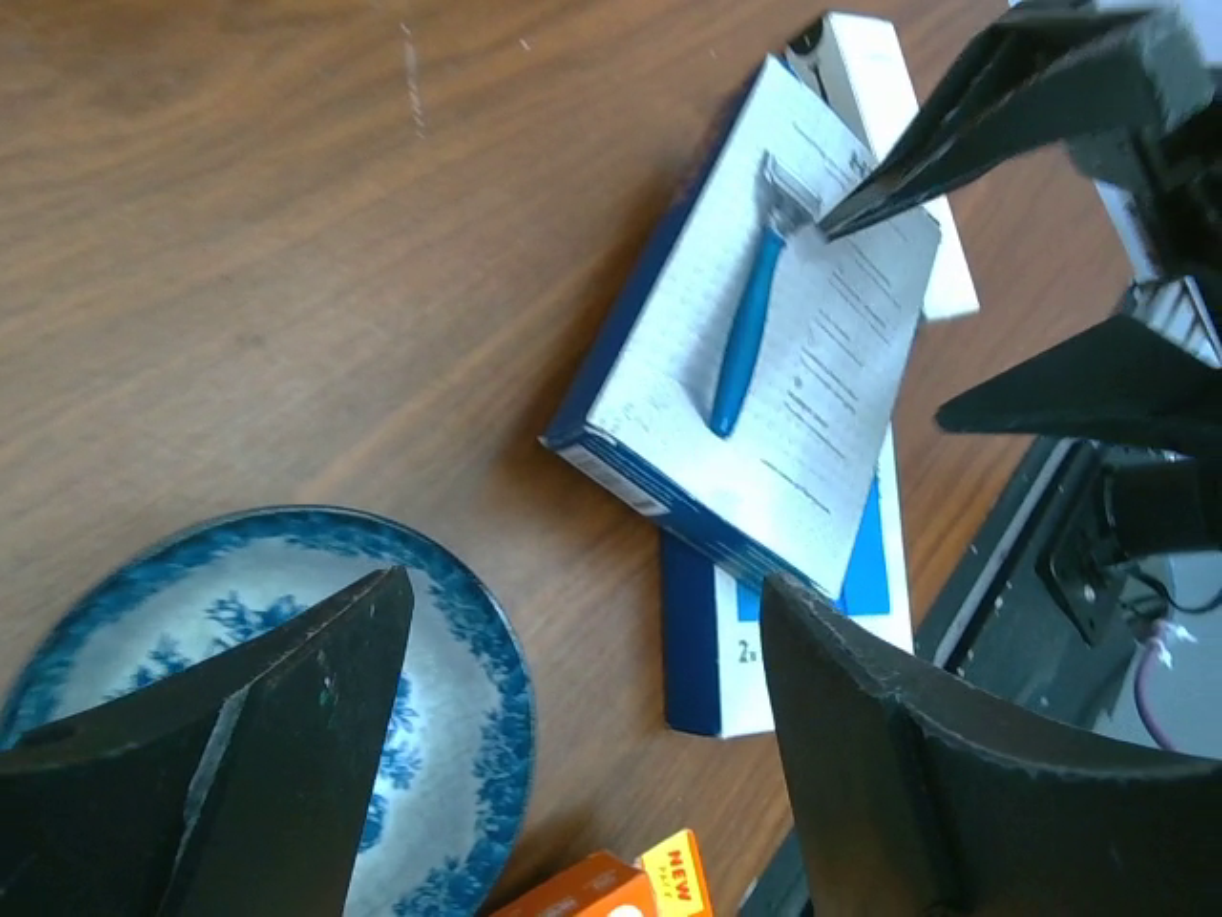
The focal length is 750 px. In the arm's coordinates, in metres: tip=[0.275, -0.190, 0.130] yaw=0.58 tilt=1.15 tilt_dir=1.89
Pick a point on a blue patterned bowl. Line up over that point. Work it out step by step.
Blue patterned bowl: pixel (231, 577)
Going straight down, the gripper lands at: (471, 602)
Gap right in the picture ≈ -0.058 m
Gap up in the picture ≈ 0.005 m
Picture right, in the arm's axes = (cos(yaw), sin(yaw)) = (cos(0.58), sin(0.58)) = (0.836, 0.548)
Picture up, in the arm's axes = (-sin(yaw), cos(yaw)) = (-0.548, 0.836)
Move = gap right × picture right + gap up × picture up = -0.058 × (0.836, 0.548) + 0.005 × (-0.548, 0.836) = (-0.051, -0.028) m
New position = tip + move = (0.275, -0.190) + (-0.051, -0.028) = (0.224, -0.218) m
Distance to move = √((-0.051)² + (-0.028)²) = 0.058 m
Lined up before the move (within 0.02 m)? 0.058 ≥ 0.02, so no
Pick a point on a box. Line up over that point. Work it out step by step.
Box: pixel (711, 612)
Going straight down, the gripper lands at: (471, 602)
Gap right in the picture ≈ 0.103 m
Gap up in the picture ≈ 0.001 m
Picture right, in the arm's axes = (cos(yaw), sin(yaw)) = (cos(0.58), sin(0.58)) = (0.836, 0.548)
Picture up, in the arm's axes = (-sin(yaw), cos(yaw)) = (-0.548, 0.836)
Move = gap right × picture right + gap up × picture up = 0.103 × (0.836, 0.548) + 0.001 × (-0.548, 0.836) = (0.086, 0.057) m
New position = tip + move = (0.275, -0.190) + (0.086, 0.057) = (0.361, -0.133) m
Distance to move = √(0.086² + 0.057²) = 0.103 m
Lined up before the move (within 0.02 m)? 0.103 ≥ 0.02, so no
